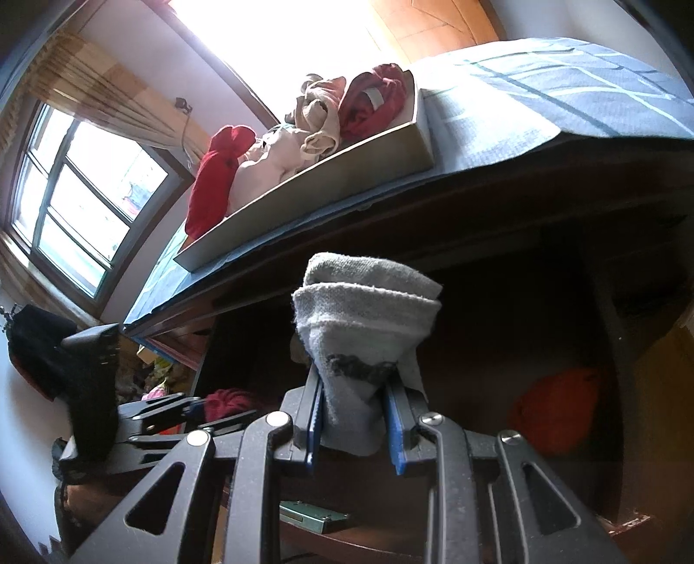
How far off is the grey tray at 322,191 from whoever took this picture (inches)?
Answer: The grey tray at 322,191 sits about 6.5in away.
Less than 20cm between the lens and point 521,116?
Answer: yes
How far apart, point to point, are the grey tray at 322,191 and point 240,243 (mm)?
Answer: The distance is about 100mm.
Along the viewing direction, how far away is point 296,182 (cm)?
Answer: Estimated at 16.4cm.
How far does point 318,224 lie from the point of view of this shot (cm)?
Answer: Depth: 15.3cm.
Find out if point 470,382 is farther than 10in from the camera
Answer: no
